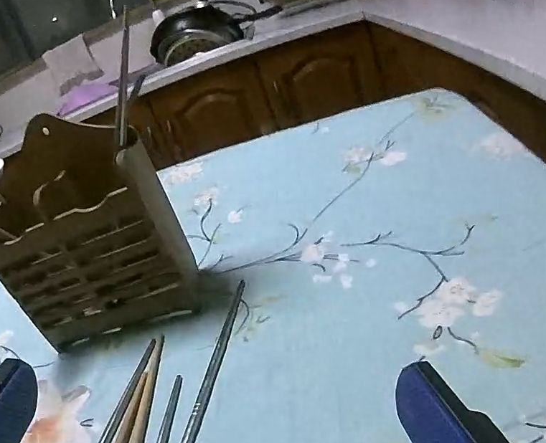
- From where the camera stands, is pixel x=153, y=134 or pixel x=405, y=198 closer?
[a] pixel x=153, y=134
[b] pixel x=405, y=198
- b
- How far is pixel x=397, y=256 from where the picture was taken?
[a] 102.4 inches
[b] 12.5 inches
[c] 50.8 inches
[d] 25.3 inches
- b
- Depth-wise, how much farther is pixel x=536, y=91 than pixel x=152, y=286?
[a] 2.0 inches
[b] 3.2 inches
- b
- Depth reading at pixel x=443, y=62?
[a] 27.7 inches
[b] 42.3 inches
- a
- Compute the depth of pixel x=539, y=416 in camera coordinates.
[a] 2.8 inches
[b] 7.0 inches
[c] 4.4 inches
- b
